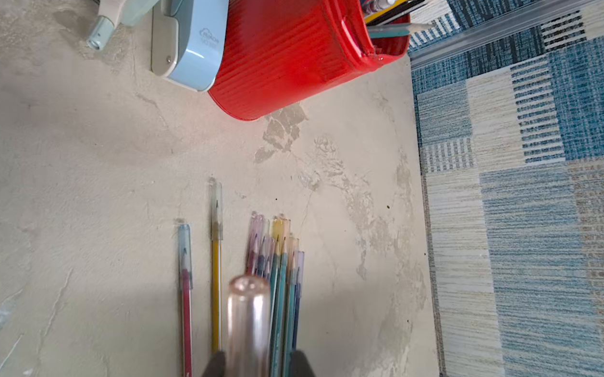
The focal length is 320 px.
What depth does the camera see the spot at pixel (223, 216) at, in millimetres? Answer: 277 mm
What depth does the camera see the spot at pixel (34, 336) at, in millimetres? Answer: 160 mm
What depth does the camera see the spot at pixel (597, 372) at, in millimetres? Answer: 615 mm
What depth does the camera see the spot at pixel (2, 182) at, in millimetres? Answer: 155 mm
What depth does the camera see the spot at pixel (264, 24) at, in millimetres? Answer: 235 mm
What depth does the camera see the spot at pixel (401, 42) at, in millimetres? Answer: 245 mm
